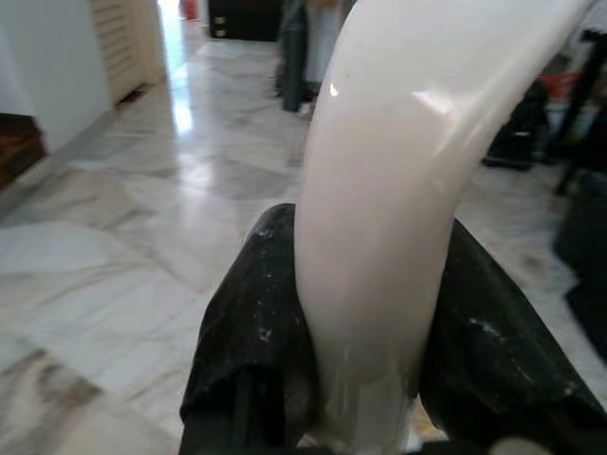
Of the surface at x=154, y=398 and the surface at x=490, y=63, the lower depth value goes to the surface at x=490, y=63.
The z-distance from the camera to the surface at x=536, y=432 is 8cm.
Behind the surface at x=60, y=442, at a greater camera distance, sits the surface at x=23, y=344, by 14cm.
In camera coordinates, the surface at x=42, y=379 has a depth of 88cm.
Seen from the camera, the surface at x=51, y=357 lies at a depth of 92cm.
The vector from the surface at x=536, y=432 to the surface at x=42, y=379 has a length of 107cm.
